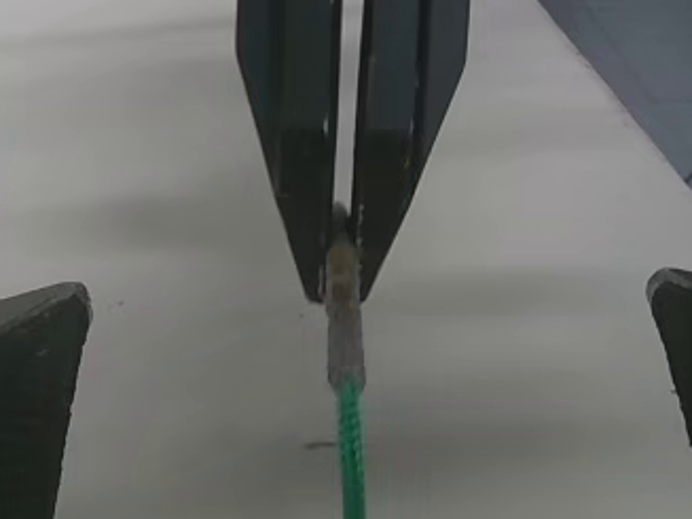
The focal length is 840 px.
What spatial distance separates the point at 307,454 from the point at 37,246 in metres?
0.09

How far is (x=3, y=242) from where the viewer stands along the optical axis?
197 mm

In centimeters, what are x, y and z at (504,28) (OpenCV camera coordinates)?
(5.2, -7.7, 27.9)

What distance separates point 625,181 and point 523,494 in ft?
0.33

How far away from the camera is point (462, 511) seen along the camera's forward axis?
14.4 cm

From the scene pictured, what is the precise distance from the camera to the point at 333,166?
11.7 cm

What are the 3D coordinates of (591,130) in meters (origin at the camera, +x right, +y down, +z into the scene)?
(0.067, -0.036, 0.234)

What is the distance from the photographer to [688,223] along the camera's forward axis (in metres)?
0.20

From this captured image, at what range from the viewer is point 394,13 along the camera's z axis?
0.370 ft

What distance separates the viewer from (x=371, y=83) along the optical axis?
0.12m

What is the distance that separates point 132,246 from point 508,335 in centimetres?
8.8

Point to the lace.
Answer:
[350, 464]

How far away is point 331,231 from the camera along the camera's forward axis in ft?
0.39

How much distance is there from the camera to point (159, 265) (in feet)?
0.62
